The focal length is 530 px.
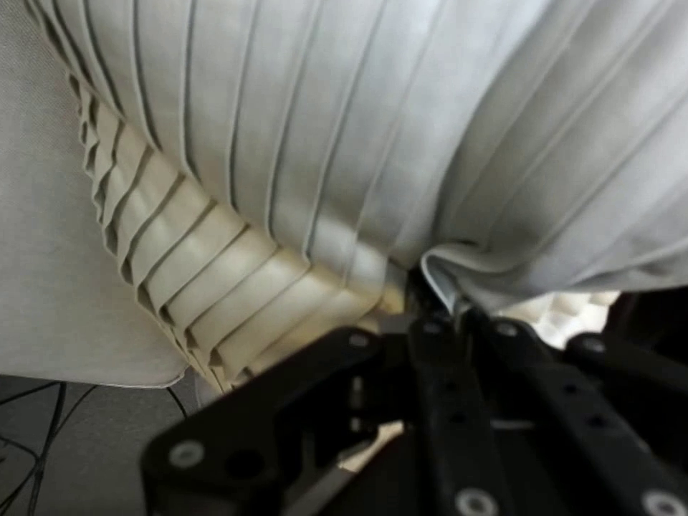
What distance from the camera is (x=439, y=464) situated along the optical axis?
7.5cm

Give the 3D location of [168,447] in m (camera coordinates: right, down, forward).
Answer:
(-0.029, 0.031, 0.086)

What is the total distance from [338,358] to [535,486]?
0.05m

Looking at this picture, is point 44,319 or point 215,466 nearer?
point 215,466

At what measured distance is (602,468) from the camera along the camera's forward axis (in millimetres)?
76

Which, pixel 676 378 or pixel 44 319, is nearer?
pixel 676 378

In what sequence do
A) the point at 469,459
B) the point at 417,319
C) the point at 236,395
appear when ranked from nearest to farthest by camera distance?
the point at 469,459, the point at 236,395, the point at 417,319

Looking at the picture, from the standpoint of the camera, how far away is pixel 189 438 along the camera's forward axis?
89mm

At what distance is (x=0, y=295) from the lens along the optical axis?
0.39 metres

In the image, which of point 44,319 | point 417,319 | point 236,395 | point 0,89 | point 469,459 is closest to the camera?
point 469,459

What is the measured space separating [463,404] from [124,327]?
433mm

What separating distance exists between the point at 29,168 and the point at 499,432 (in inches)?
12.98

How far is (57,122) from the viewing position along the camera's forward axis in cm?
30.7

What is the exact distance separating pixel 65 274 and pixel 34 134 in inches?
5.18

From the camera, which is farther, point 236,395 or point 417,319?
point 417,319

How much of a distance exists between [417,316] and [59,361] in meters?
0.44

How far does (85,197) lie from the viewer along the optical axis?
1.155 feet

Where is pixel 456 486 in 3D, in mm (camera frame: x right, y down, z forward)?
(15, 31, 71)

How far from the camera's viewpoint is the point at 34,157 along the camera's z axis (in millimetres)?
318

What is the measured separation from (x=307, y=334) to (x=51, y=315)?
13.49 inches

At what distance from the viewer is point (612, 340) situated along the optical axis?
12.2 centimetres

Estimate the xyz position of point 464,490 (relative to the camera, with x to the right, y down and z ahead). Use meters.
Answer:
(0.016, 0.031, 0.070)

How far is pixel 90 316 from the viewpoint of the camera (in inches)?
17.43
